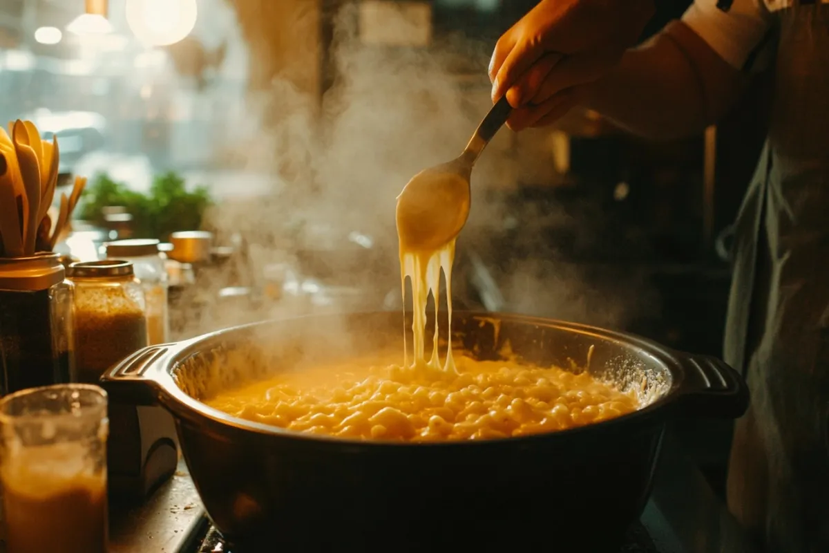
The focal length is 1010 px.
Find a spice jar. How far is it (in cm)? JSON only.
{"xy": [106, 315], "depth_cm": 88.7}
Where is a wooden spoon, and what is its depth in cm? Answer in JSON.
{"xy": [28, 184], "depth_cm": 81.2}
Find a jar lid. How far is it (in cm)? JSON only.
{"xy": [100, 269], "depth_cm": 87.4}
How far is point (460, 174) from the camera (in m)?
0.949
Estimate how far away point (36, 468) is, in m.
0.668
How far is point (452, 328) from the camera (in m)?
1.083
